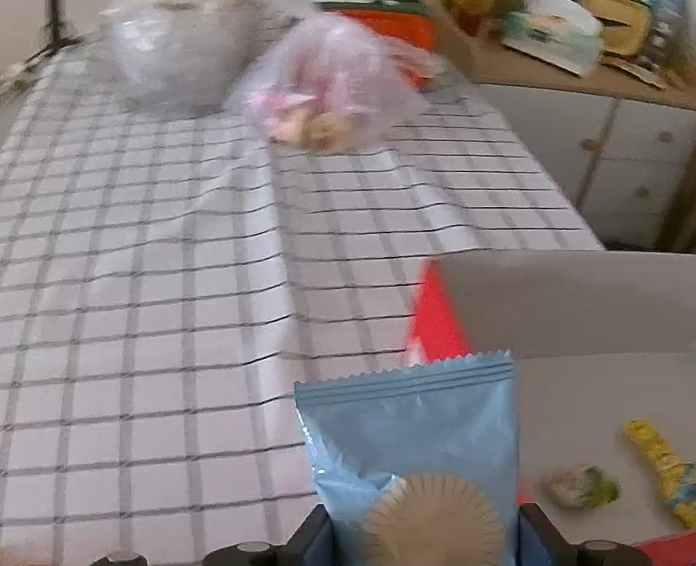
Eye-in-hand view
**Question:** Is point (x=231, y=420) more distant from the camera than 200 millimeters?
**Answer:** yes

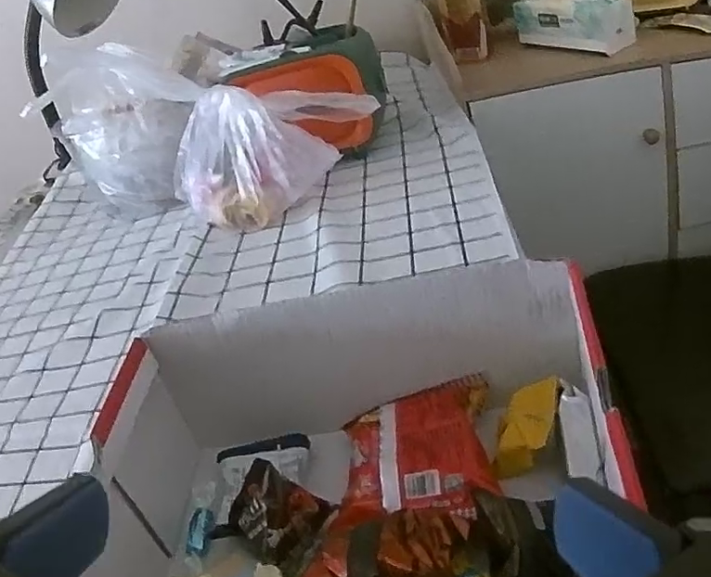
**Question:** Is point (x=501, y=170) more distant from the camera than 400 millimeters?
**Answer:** yes

